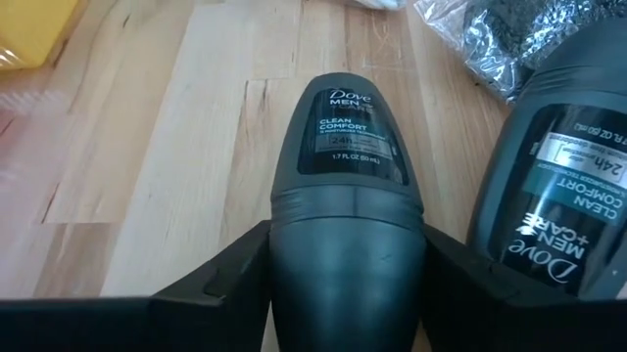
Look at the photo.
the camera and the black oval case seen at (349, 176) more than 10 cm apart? no
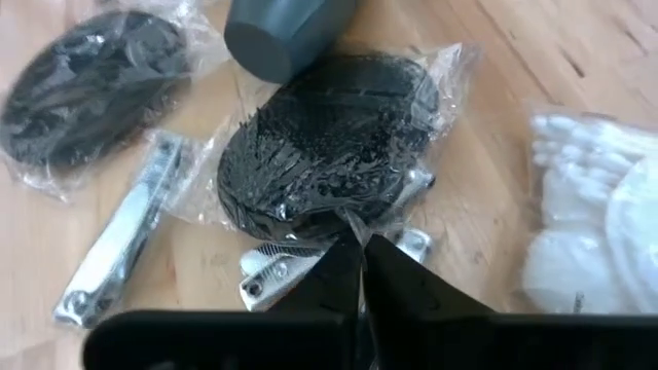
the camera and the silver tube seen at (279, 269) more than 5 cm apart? yes
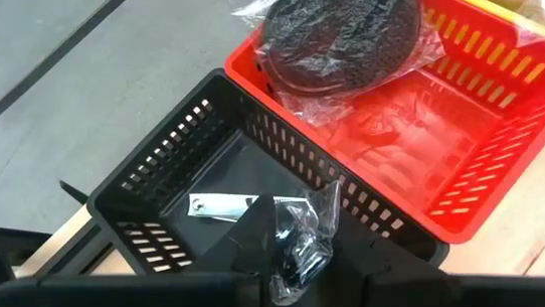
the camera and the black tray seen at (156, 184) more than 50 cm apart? no
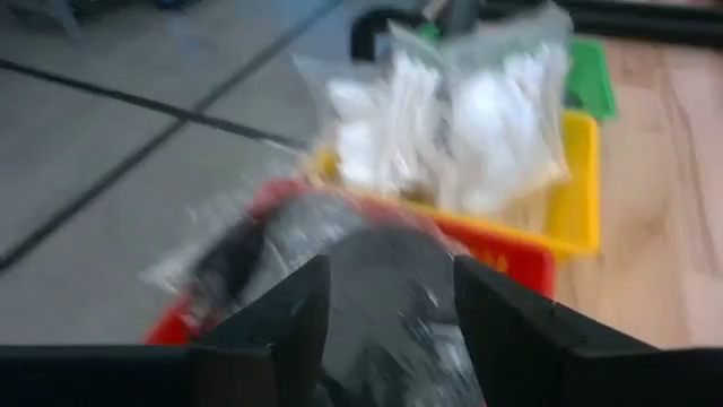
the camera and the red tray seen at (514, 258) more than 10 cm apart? yes
